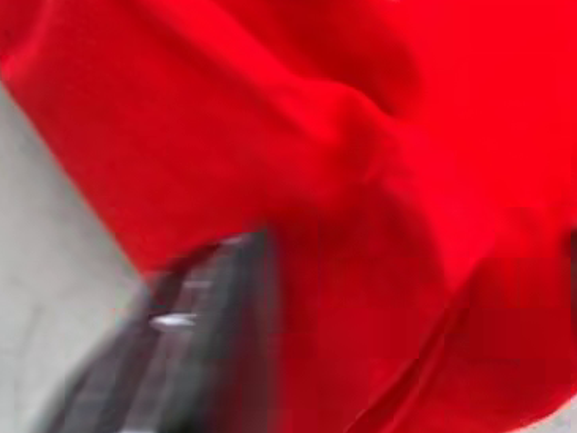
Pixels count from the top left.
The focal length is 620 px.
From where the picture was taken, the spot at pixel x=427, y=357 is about 10.2 centimetres away.
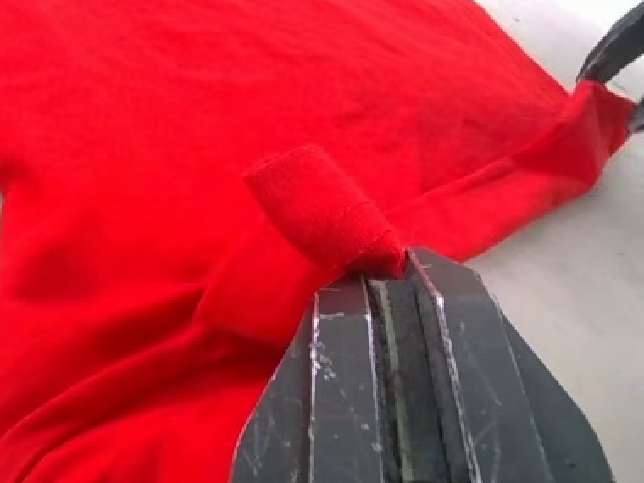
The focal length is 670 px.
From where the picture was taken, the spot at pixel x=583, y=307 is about 27.0 centimetres away.
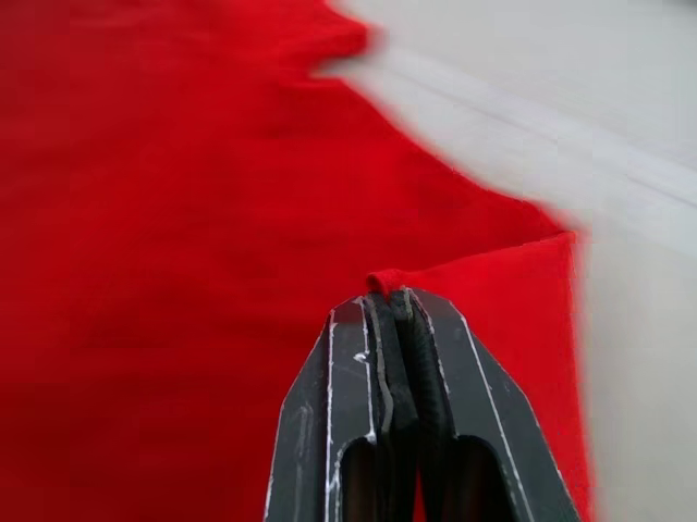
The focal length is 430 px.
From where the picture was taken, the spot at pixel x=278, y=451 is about 5.5 centimetres away.
